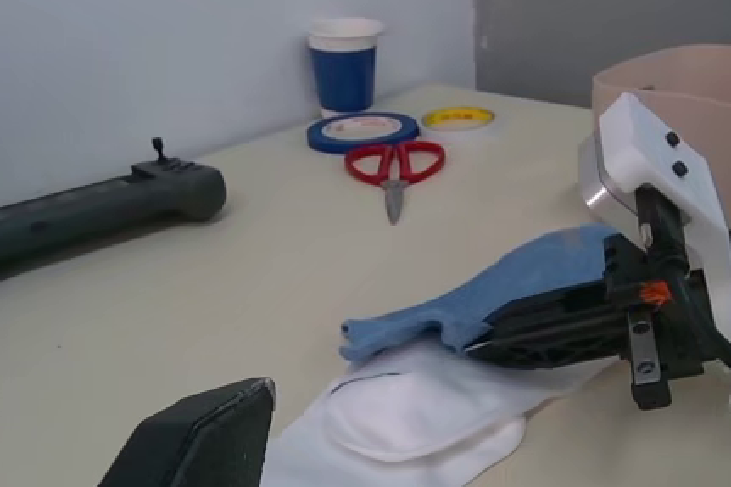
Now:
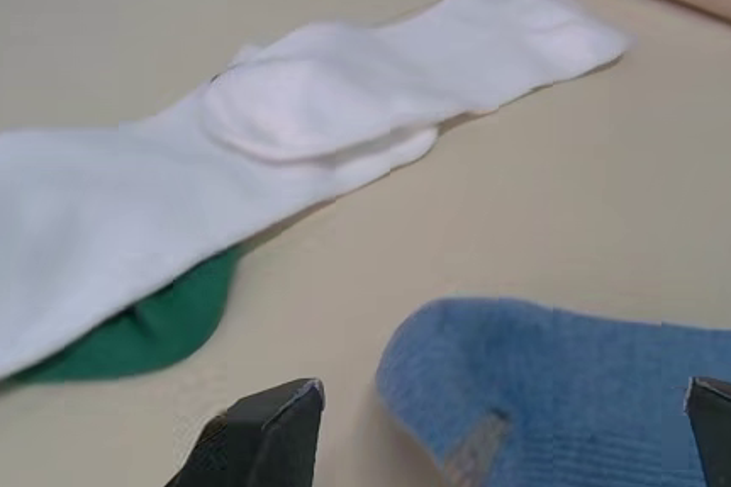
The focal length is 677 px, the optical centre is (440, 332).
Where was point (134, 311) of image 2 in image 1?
out of view
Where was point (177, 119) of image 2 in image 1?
[304, 429]
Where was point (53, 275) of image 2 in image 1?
out of view
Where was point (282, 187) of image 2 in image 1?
out of view
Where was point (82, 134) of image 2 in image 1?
hidden
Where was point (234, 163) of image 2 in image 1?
[355, 472]
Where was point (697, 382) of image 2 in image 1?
on the gripper
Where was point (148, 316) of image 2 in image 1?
out of view
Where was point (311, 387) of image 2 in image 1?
on the gripper
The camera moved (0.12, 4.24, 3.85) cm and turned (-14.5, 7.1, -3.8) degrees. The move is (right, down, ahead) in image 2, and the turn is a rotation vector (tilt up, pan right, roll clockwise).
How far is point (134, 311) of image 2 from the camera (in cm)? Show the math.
In image 1: out of view, so can't triangulate
Estimated depth ≈ 18.9 cm
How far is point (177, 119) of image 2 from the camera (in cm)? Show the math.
In image 1: (304, 429)
Lens distortion: small
Without the rotation = (304, 429) rotated by (14.5, -7.1, 3.8) degrees = (213, 245)
Parallax in y = 245 − 119 = 126 px
Pixels from centre = 245 − 332 = -87 px
Depth = (focal length × move down − pixels from centre × move ahead) / parallax = (677 × 4.24 − (-87) × 3.85) / 126 = (2870.48 − (-334.95)) / 126 = 3205.43 / 126 = 25.4 cm
